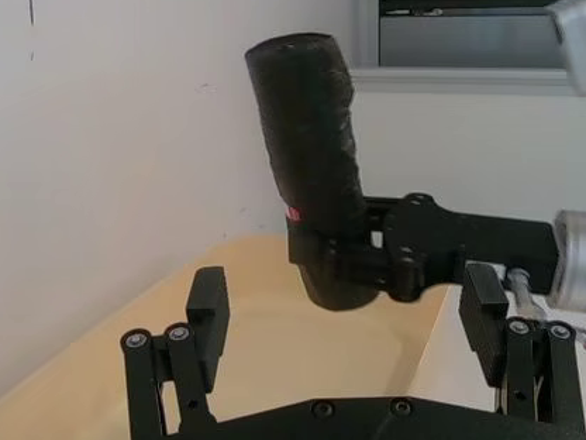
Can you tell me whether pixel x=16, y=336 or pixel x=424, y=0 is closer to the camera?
Pixel x=16, y=336.
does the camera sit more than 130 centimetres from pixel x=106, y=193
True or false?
False.
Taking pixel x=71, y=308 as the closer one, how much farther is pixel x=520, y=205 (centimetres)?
24.0 centimetres.
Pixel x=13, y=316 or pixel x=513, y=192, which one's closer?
Pixel x=13, y=316.
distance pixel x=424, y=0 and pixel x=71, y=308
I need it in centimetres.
73.9 centimetres.
